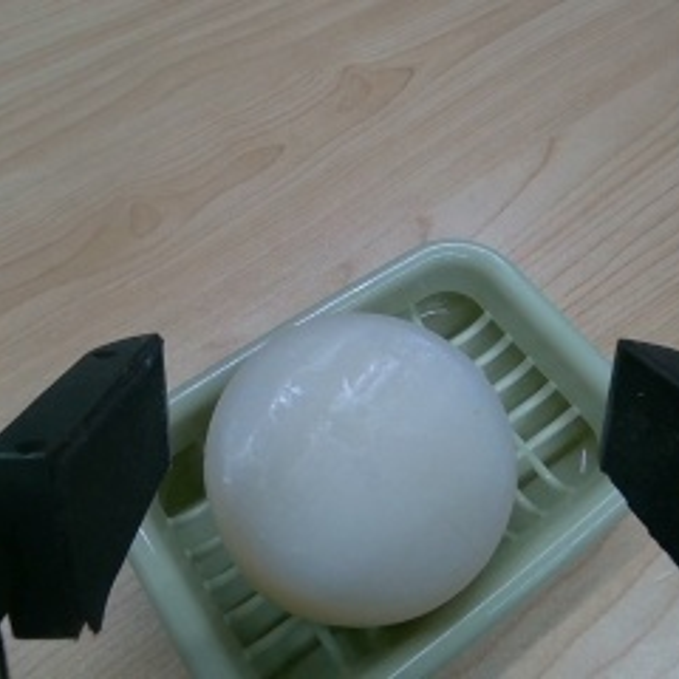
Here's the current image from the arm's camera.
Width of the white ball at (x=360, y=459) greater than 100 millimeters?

No.

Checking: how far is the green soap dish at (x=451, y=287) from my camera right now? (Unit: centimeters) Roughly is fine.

18

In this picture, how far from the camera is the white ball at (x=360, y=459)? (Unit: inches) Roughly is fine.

5

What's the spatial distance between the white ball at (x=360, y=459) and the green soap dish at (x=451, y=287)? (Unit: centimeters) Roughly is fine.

7

